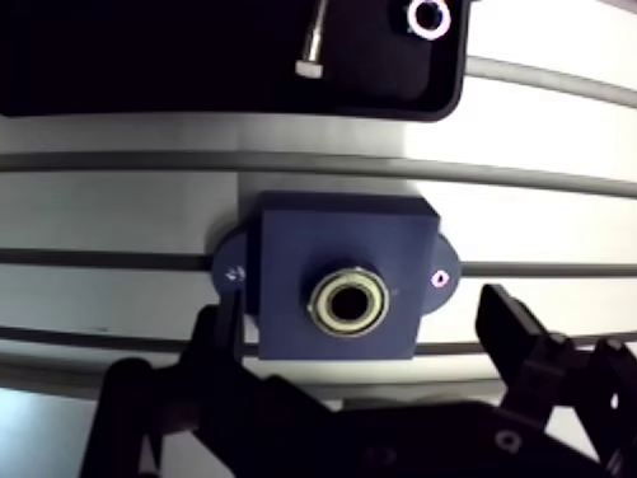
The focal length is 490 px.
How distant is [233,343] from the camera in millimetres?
132

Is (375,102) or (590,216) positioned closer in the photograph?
(375,102)

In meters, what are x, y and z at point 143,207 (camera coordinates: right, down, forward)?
(-0.079, -0.014, 0.211)

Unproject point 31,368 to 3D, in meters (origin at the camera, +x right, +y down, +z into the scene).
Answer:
(-0.167, 0.076, 0.243)

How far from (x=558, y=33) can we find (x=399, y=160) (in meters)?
0.101

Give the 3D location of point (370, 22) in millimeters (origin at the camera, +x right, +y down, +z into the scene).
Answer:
(22, -86, 181)

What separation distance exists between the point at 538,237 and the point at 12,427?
0.331 metres

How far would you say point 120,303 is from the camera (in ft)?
0.755

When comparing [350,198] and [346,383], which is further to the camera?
[346,383]

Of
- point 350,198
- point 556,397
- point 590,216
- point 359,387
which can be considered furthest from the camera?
point 359,387

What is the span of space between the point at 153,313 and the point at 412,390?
0.151 m

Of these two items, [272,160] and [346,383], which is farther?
[346,383]

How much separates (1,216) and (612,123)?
0.313 m

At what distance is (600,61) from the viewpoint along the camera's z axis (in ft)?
0.660

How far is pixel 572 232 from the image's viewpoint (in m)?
0.239

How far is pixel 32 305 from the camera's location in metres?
0.226

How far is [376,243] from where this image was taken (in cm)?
20.3

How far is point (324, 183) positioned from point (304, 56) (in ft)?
0.197

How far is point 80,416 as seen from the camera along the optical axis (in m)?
0.246

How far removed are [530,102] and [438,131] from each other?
0.050 m

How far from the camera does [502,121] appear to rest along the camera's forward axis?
21.1cm

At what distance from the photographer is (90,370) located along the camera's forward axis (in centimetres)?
24.8

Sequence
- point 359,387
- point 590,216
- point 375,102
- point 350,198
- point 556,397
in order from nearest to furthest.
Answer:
point 556,397
point 375,102
point 350,198
point 590,216
point 359,387
